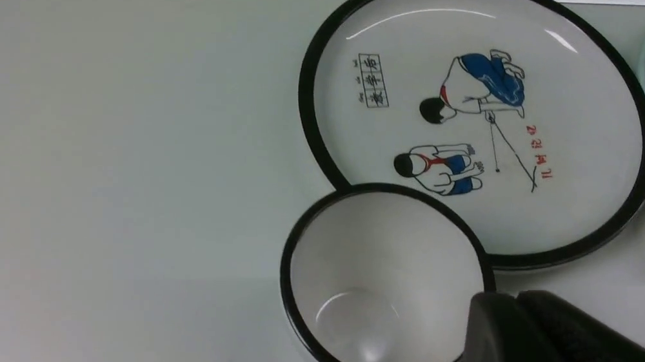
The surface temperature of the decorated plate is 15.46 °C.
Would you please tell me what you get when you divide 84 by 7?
Dividing 84 by 7 gives 12.
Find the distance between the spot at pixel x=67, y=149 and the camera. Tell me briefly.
310 mm.
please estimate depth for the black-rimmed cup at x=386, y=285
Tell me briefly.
The camera is 269 mm from the black-rimmed cup at x=386, y=285.
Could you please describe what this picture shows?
A white cup or bowl with a black rim sits beside a black-rimmed white plate decorated with two cartoon figures, on a pale surface with part of a dark gripper at the lower right.
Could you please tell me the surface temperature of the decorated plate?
The surface temperature of the decorated plate is 15.46 °C.
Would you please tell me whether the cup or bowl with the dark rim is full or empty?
It looks empty.
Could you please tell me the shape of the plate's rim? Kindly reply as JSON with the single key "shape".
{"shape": "round"}
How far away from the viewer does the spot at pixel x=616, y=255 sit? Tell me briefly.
About 306 mm from the camera.
